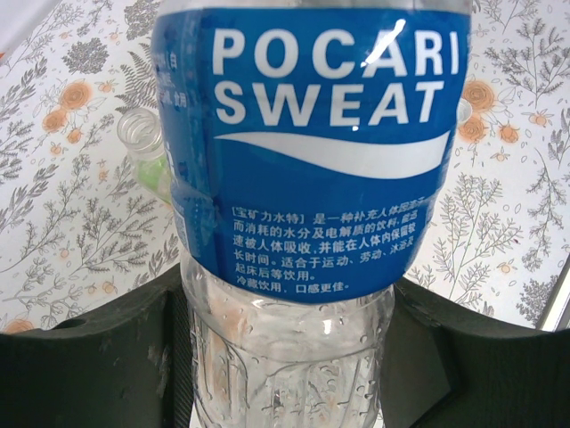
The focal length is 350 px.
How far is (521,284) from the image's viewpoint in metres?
0.33

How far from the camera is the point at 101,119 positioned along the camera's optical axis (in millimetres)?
428

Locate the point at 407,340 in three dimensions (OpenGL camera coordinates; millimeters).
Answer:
(32, -32, -88)

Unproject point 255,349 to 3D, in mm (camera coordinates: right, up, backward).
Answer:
(-6, -33, -85)

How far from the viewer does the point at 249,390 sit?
91 mm

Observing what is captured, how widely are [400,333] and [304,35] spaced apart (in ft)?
0.26

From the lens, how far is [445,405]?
0.224 feet

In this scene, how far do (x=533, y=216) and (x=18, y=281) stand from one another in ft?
1.80

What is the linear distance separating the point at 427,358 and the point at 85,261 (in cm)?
39.2

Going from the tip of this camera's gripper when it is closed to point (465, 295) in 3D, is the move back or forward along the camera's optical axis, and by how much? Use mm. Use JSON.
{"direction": "forward", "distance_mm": 184}

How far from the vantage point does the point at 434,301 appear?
0.293 ft

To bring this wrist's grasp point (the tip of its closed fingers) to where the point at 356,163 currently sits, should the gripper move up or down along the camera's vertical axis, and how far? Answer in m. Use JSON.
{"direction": "up", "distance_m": 0.027}

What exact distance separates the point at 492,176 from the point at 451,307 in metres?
0.33

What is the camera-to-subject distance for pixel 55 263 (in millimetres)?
382

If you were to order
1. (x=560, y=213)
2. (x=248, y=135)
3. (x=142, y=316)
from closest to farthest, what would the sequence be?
(x=248, y=135)
(x=142, y=316)
(x=560, y=213)

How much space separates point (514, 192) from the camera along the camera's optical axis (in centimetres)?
35.6

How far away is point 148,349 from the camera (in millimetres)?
82

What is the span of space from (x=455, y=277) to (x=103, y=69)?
485 millimetres

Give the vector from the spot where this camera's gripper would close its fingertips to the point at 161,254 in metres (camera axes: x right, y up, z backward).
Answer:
(-0.130, -0.024, -0.224)

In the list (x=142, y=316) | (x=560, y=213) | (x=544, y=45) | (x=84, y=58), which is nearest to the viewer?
(x=142, y=316)

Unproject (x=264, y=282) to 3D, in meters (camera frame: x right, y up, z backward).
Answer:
(-0.003, -0.012, -0.064)

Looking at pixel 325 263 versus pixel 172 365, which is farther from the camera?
pixel 172 365

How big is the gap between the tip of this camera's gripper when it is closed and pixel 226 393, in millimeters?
64

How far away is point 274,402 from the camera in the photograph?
9.1 cm

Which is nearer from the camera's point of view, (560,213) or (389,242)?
(389,242)

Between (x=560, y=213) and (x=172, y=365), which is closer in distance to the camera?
(x=172, y=365)

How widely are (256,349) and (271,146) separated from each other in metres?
0.05
